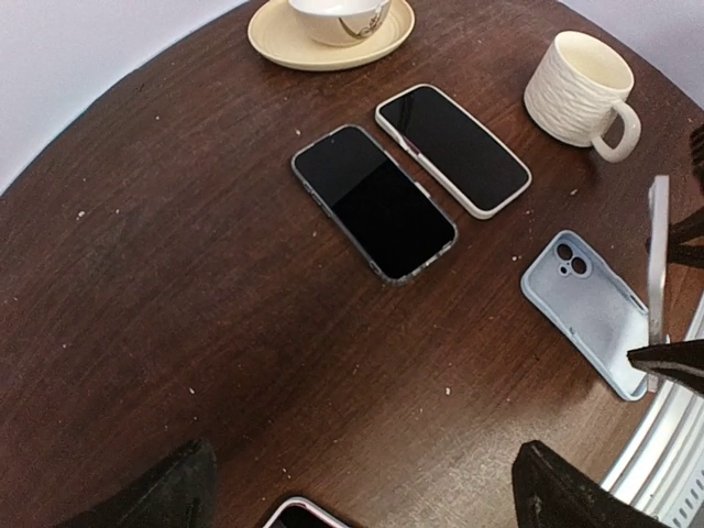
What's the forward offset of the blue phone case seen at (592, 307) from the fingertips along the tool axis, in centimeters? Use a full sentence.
Along the tool axis, the blue phone case seen at (592, 307) sits beyond the tool tip by 17.6 centimeters.
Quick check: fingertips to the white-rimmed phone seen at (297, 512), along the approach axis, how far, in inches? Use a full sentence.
Measured along the approach axis, the fingertips are short of the white-rimmed phone seen at (297, 512) by 2.8 inches.
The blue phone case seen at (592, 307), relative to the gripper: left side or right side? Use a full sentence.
In the photo, the blue phone case seen at (592, 307) is found to the right of the gripper.
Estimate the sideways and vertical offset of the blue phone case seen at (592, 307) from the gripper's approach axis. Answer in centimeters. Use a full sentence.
To center the blue phone case seen at (592, 307) on the tool axis, the gripper moves 19.2 centimeters right and 5.0 centimeters down.
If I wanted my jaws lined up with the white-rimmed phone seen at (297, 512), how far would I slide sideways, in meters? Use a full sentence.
To be in line with the white-rimmed phone seen at (297, 512), the fingertips should slide 0.047 meters left.
